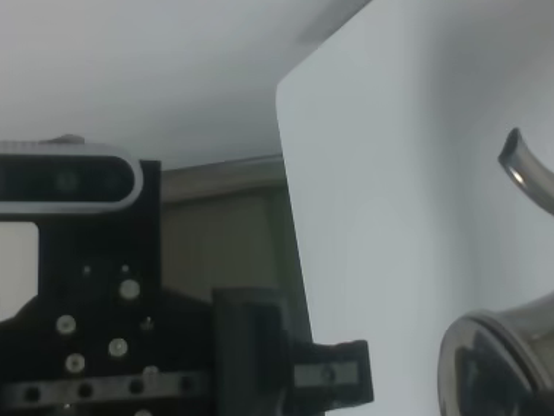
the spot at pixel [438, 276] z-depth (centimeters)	50
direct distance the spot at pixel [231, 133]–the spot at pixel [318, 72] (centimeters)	26
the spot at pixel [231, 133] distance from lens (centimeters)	92
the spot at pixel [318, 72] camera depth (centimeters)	67
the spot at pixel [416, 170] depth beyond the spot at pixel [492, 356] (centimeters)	27
